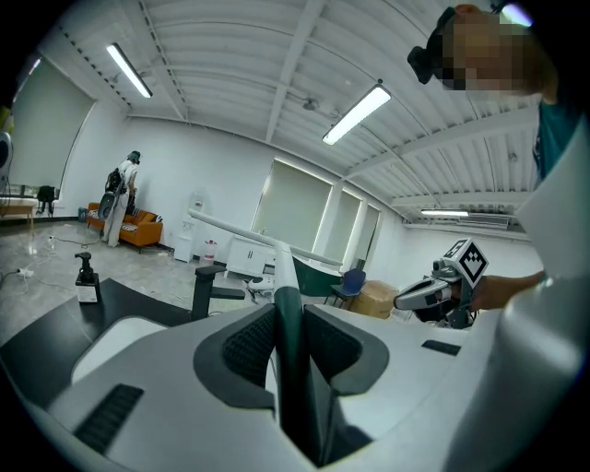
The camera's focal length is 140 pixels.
**Question:** I'd like to know which is nearer the camera: the point at <412, 235> or the point at <210, 143>. Reply in plain English.
**Answer:** The point at <210, 143>, I think.

**Question:** How far is the point at <306, 203> from me, looking through this camera? Reply in plain English.
**Answer:** Looks like 10.6 ft.

**Question:** What's the depth of the point at <269, 262> in this frame? Reply in plain English.
**Answer:** Its depth is about 8.2 ft.

**Question:** What's nearer the camera in this picture, the point at <376, 289> or the point at <299, 212>? Reply in plain English.
**Answer:** The closer one is the point at <376, 289>.

**Question:** what depth is the point at <272, 174> at
Reply in plain English.
**Answer:** 9.6 ft from the camera.

